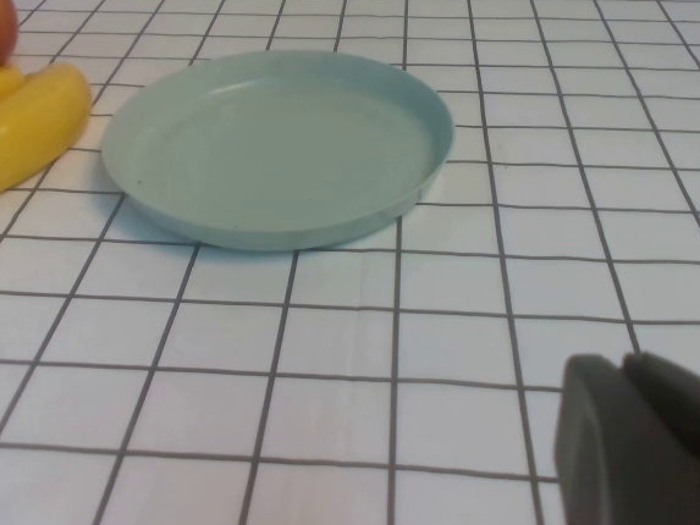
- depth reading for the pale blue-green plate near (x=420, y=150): 42.0 centimetres.
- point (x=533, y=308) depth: 33.1 centimetres.
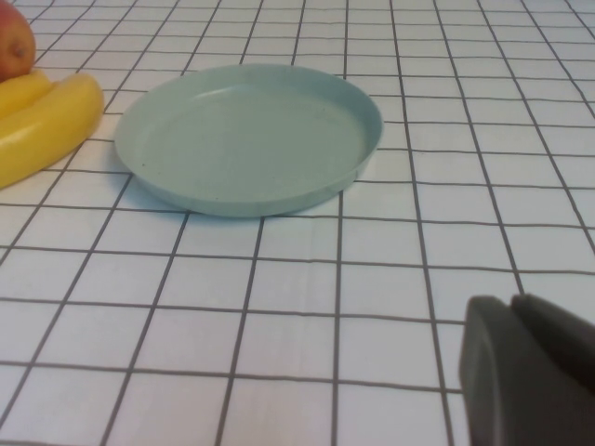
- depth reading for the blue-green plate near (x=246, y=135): 42.9 centimetres.
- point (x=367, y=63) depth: 52.7 centimetres.
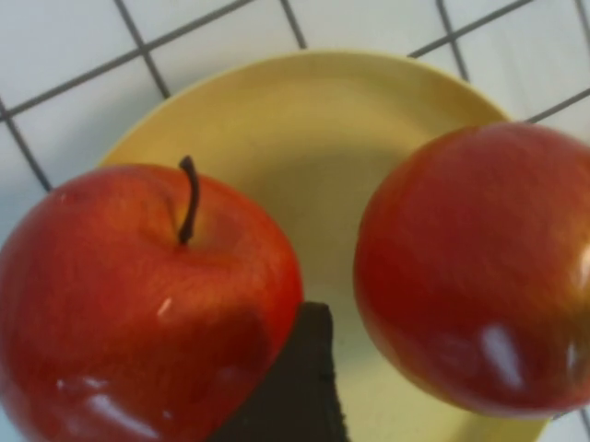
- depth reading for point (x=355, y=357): 21.6 centimetres.
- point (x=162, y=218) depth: 12.4 centimetres.
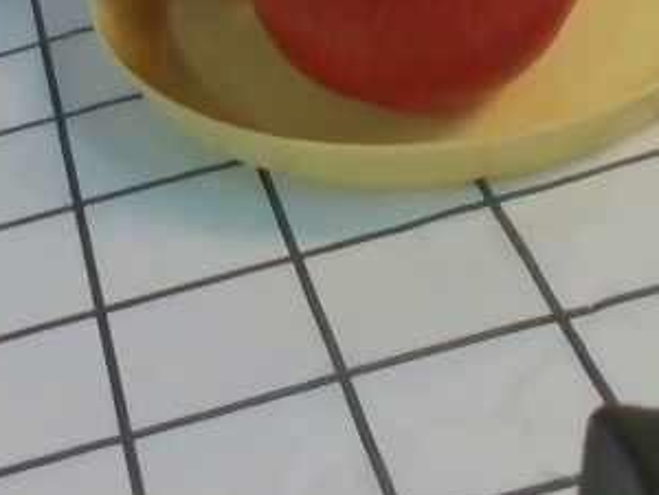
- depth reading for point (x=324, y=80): 32.8 centimetres.
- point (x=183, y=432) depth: 28.1 centimetres.
